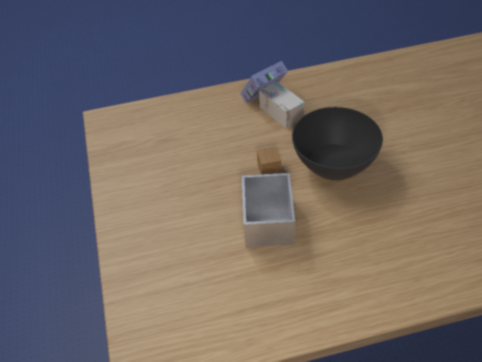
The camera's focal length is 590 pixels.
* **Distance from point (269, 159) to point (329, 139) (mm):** 144
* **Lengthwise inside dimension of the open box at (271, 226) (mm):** 103
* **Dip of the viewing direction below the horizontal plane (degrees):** 47
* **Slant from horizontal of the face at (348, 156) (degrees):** 0
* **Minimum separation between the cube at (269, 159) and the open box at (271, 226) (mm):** 51
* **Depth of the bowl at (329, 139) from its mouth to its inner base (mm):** 67
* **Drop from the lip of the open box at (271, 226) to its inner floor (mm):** 60
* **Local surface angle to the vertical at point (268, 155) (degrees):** 90
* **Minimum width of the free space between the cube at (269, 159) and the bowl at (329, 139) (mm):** 31
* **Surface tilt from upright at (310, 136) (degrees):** 32
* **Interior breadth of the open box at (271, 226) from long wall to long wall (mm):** 78
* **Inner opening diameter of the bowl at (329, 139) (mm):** 164
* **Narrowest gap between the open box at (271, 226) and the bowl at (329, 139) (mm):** 39
